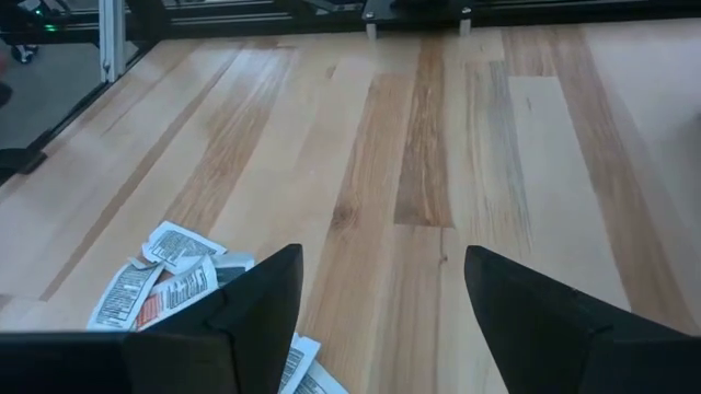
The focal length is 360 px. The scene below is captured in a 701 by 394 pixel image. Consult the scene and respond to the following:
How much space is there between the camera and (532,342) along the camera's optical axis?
0.240 feet

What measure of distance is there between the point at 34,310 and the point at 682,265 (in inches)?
15.65

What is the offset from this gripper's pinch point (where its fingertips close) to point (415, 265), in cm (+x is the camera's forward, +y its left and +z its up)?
(11.0, -3.0, -2.3)

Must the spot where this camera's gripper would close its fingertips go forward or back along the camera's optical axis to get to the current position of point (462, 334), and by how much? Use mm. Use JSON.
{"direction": "forward", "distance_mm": 79}

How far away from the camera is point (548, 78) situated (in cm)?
32.8

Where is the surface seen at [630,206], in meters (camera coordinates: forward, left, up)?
(0.227, -0.181, -0.006)

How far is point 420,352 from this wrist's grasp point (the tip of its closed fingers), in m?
0.102

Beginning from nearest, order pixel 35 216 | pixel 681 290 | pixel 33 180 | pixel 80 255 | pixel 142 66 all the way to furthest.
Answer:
pixel 681 290 < pixel 80 255 < pixel 35 216 < pixel 33 180 < pixel 142 66

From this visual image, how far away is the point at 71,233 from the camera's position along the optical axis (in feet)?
0.899

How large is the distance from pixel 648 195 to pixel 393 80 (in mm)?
231

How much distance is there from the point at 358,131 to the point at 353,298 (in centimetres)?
15.6

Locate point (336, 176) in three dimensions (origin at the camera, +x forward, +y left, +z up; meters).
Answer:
(0.279, 0.011, 0.016)

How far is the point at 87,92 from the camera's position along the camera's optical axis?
42.2 cm

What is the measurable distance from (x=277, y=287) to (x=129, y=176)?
0.293m

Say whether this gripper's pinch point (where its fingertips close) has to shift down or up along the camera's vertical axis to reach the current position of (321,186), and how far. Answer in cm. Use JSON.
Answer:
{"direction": "up", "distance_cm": 2.7}

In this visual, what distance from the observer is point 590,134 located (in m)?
0.273

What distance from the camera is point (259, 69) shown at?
409 mm

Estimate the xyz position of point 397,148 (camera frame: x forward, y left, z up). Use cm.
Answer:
(29.2, -3.8, 4.1)

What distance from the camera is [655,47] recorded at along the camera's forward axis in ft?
1.108

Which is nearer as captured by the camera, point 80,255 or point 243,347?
point 243,347

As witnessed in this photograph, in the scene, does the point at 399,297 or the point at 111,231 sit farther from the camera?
the point at 111,231

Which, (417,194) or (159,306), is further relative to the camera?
(417,194)

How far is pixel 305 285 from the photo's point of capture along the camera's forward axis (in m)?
0.220

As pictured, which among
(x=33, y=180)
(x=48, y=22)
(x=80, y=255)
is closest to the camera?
(x=80, y=255)

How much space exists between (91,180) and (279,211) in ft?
0.622

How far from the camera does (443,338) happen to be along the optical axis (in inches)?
7.41
